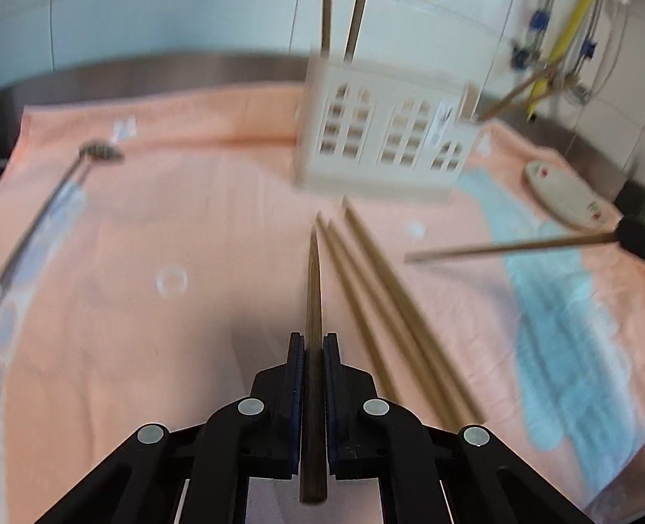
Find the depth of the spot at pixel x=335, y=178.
Close to 0.321 metres.
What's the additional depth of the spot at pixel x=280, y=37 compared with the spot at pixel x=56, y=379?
Depth difference is 0.195 metres.
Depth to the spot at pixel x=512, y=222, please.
It's roughly 0.382 metres from the lens.
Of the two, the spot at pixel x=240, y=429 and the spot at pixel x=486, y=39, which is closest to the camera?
It's the spot at pixel x=240, y=429.
